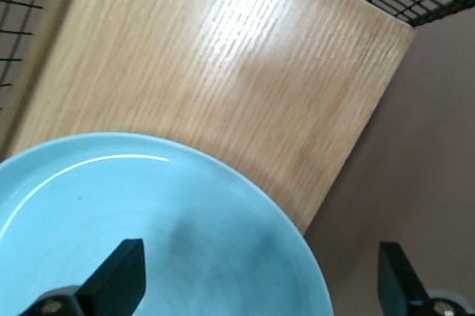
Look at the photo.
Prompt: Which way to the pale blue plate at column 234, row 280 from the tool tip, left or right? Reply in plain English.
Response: To center on the pale blue plate at column 234, row 280, the arm must translate left.

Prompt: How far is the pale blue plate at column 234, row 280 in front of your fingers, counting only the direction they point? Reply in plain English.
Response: Measured along the approach axis, the fingertips are short of the pale blue plate at column 234, row 280 by 21 millimeters.

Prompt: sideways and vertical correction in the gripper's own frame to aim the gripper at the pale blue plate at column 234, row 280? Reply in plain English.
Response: The in-plane displacement from the gripper axis to the pale blue plate at column 234, row 280 amounts to 16 millimeters left and 25 millimeters down.

